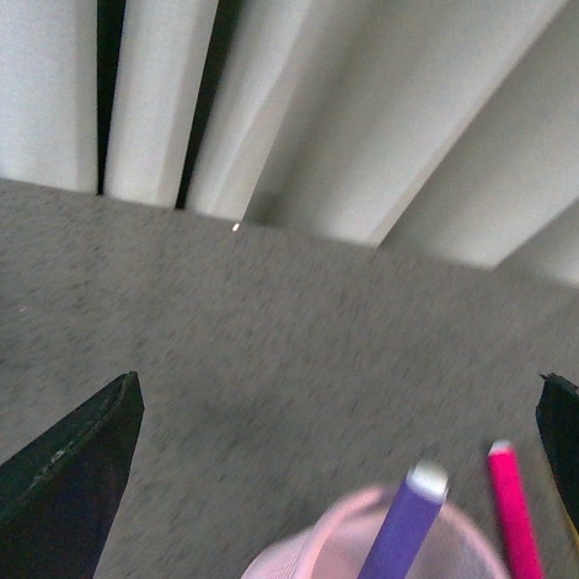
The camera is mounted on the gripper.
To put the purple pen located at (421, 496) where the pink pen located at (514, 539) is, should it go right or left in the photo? Right.
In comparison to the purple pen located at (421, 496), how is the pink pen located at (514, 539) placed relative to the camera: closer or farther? Farther.
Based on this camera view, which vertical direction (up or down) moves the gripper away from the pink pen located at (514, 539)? Up.
